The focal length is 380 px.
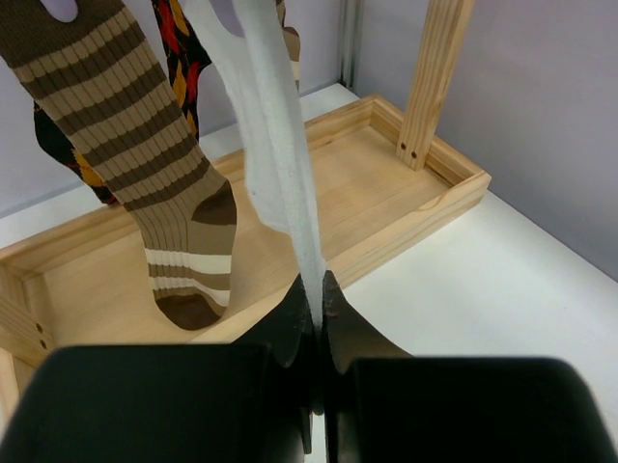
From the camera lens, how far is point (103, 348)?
3.5 centimetres

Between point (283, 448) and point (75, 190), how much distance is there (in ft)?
1.991

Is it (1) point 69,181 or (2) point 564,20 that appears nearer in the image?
(2) point 564,20

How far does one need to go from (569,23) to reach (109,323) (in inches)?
23.89

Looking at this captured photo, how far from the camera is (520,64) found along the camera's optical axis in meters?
0.475

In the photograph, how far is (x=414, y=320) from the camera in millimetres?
418

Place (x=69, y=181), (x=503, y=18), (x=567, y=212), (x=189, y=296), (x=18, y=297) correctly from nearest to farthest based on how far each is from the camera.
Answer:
(x=189, y=296) → (x=18, y=297) → (x=503, y=18) → (x=567, y=212) → (x=69, y=181)

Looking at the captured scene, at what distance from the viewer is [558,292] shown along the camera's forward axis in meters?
0.438

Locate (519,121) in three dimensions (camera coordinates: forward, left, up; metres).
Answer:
(0.512, -0.281, 0.152)

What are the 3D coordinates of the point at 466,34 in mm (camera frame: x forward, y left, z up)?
(516, -211, 274)

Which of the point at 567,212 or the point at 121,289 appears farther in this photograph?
the point at 567,212

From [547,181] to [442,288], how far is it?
0.232 meters

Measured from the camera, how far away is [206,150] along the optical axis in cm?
60.3

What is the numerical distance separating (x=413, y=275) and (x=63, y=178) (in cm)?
52.2

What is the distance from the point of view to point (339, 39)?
702mm

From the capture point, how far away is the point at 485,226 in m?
0.502

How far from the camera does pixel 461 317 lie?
0.419 metres

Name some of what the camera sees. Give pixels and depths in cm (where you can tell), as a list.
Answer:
- white sock [275,146]: 8.1 cm
- striped sock [146,174]
